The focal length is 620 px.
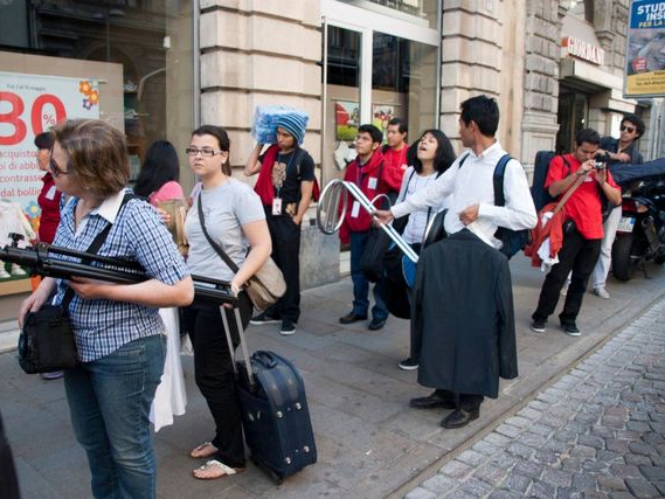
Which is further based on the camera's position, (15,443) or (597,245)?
(597,245)

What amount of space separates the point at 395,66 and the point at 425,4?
153 centimetres

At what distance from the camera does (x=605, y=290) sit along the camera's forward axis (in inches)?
313

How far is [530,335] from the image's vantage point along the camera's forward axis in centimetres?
589

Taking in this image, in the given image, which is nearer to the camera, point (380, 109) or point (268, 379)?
point (268, 379)

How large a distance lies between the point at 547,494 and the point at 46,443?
109 inches

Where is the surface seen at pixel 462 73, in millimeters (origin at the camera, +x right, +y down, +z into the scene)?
(2244, -3053, 10822)

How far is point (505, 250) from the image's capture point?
393 centimetres

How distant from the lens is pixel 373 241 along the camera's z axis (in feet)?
17.0

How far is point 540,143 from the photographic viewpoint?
1316cm

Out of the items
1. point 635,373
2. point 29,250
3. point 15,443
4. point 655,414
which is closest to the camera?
point 29,250

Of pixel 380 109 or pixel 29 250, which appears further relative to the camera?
pixel 380 109

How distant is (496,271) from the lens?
3713 millimetres

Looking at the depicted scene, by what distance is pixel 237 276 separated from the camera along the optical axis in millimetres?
2900

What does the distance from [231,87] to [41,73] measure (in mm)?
1909

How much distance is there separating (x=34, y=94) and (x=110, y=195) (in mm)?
4081

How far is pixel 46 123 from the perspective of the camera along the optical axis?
222 inches

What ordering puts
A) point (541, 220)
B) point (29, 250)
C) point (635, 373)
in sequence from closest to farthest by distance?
point (29, 250) → point (635, 373) → point (541, 220)

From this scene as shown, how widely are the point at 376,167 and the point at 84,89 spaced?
2883 mm

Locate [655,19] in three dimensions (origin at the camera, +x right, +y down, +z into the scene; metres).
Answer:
(6.05, -4.32, 11.79)

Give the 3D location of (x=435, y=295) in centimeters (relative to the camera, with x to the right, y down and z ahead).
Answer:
(64, 28, 388)

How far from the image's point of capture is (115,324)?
7.05 ft

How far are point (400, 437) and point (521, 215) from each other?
151 cm
